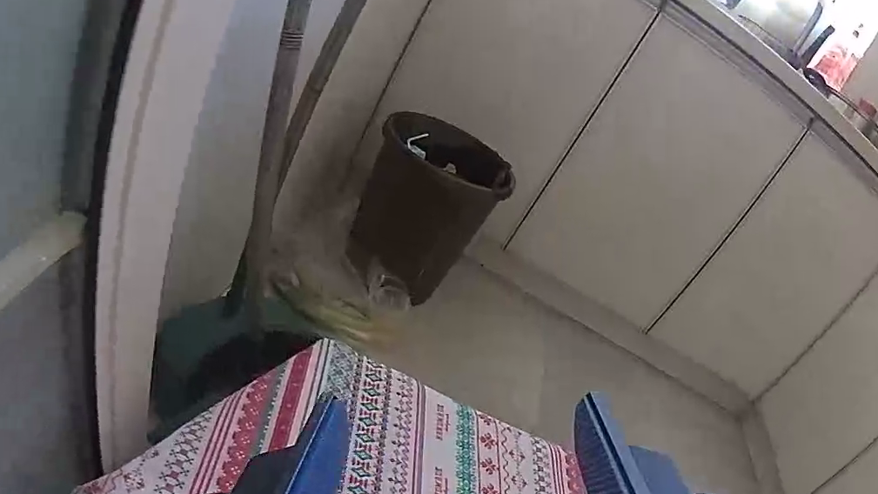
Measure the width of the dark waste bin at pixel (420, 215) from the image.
21 cm
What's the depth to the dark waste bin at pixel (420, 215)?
90 cm
